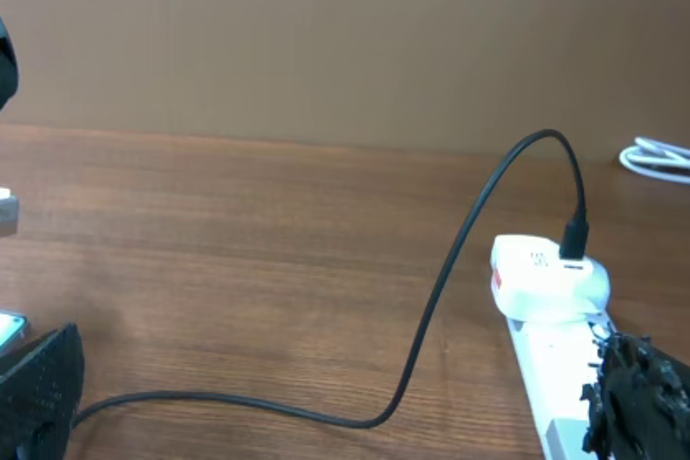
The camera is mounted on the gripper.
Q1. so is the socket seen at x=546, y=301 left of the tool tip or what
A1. Nope

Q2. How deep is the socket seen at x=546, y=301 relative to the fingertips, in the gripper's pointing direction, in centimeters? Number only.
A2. 19.4

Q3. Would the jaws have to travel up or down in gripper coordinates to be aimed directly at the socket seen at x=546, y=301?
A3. down

